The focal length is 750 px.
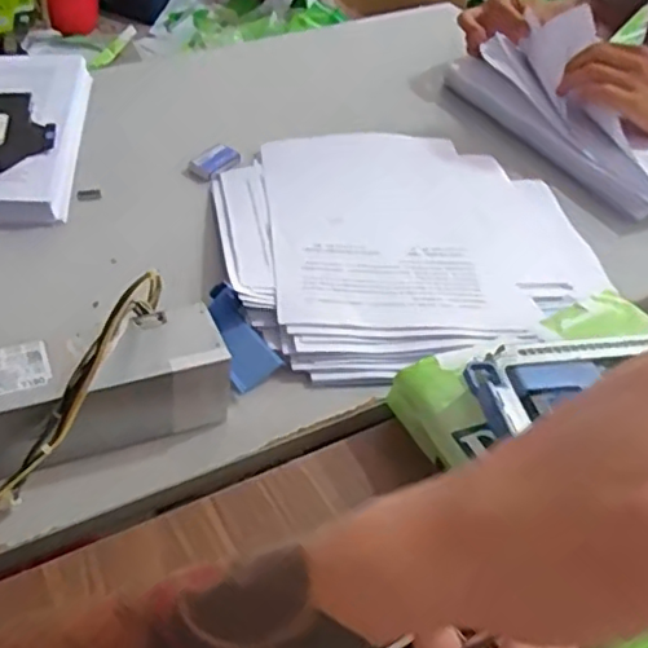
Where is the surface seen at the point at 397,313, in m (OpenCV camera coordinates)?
(0.059, -0.009, 0.656)

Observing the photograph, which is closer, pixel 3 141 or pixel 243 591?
pixel 243 591

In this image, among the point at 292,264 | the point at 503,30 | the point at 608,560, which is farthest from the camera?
the point at 503,30

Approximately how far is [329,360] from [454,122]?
0.497 meters

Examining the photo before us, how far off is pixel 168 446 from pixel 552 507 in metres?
0.417

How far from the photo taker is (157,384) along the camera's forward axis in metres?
0.567

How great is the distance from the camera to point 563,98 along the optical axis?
0.899m

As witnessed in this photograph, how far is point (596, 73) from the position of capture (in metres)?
0.861

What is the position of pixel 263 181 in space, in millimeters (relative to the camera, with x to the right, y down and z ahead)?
(-65, -148, 777)

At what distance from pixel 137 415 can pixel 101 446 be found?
0.117 ft

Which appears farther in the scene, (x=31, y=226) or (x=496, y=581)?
(x=31, y=226)

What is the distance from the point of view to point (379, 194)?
756 mm

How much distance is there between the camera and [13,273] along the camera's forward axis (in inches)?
28.94

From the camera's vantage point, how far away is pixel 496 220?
77.3 centimetres

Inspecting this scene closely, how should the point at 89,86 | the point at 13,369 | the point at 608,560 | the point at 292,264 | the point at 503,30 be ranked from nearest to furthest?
the point at 608,560, the point at 13,369, the point at 292,264, the point at 89,86, the point at 503,30

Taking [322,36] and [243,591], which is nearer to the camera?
[243,591]

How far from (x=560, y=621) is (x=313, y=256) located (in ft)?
1.719

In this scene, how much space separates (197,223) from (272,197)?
8.1 centimetres

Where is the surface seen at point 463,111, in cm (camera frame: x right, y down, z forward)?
(17.3, -27.4, 100.6)

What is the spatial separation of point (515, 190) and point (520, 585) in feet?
2.265

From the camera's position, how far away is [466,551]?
0.190 meters

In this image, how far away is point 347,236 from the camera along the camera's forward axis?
0.713 m

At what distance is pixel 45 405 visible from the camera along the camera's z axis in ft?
1.609
